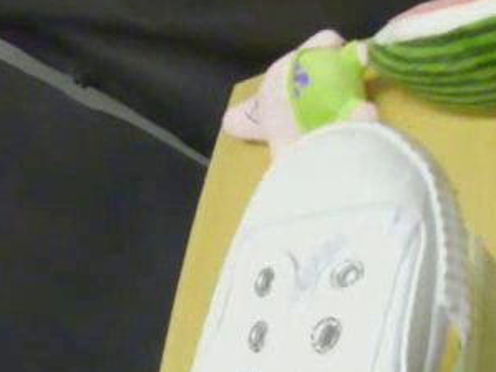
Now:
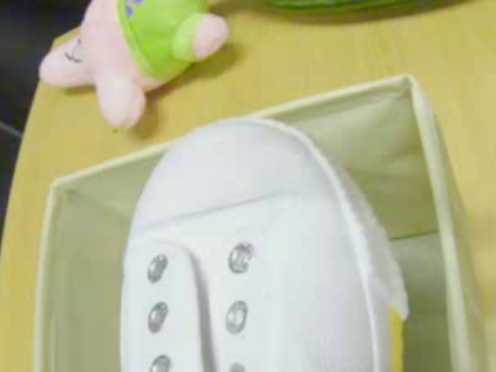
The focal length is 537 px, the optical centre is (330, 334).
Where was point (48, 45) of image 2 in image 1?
[229, 93]
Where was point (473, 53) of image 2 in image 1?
out of view
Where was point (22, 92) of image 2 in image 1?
[206, 124]
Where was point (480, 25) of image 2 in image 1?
out of view
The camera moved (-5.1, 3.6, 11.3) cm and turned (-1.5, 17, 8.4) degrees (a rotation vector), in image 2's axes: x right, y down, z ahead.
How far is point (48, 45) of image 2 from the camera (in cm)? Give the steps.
Same point in image 1: (229, 93)
Lens distortion: too large to triangulate
Depth ≈ 60.7 cm
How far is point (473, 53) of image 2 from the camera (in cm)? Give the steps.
Same point in image 1: out of view, so can't triangulate
Depth ≈ 37.5 cm
